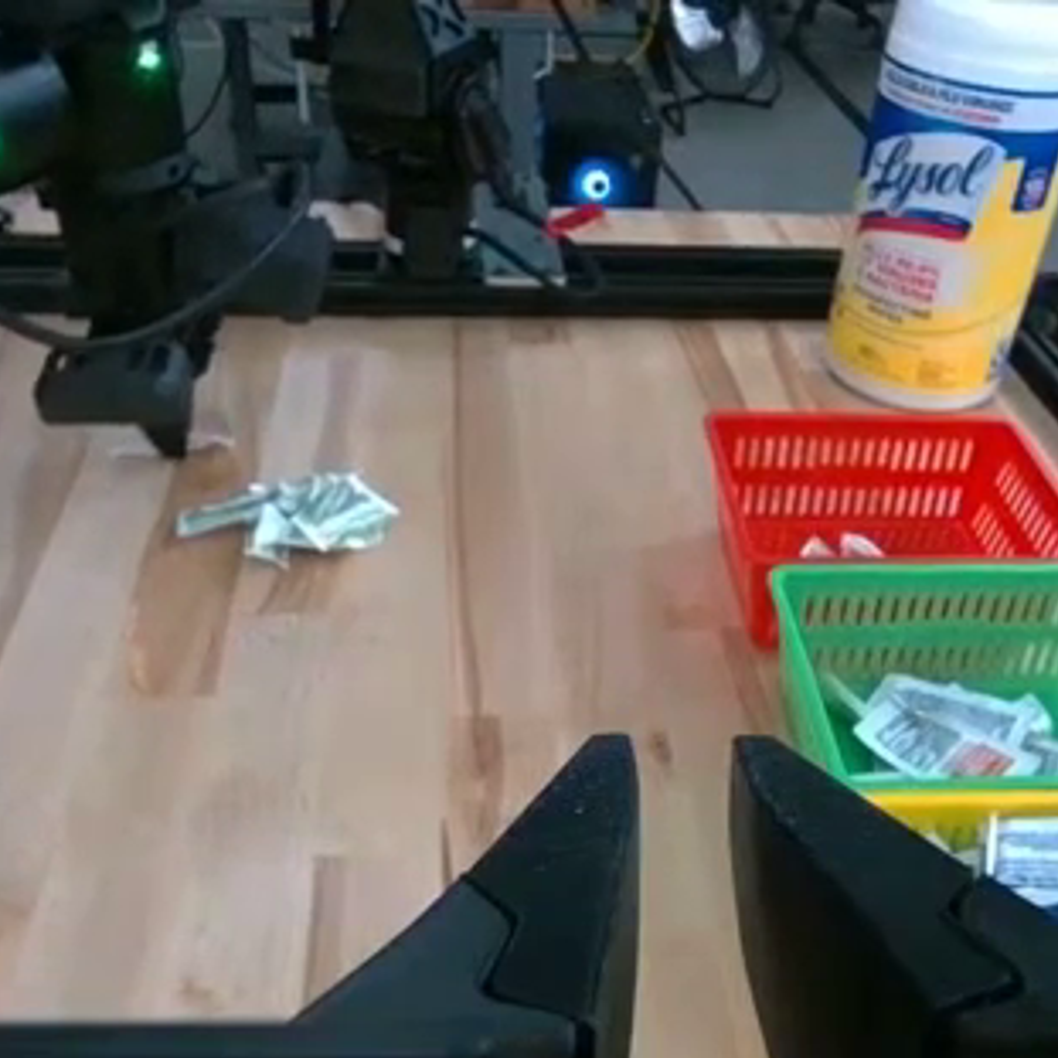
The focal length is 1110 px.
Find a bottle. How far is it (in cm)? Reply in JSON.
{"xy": [991, 62], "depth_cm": 52.7}
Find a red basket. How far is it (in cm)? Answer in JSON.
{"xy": [930, 481], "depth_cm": 54.3}
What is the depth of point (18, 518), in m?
0.508
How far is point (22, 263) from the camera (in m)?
0.667
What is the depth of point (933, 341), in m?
0.614
